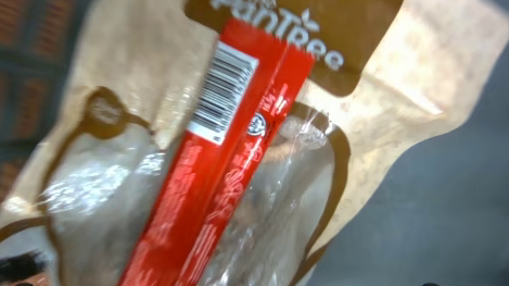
Suppose the left side of the image were blacked out. Would the snack pouch be hidden?
=> No.
A guess about which side of the barcode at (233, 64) the snack pouch is on turned out correct. Which side was guessed, left or right?
=> Right.
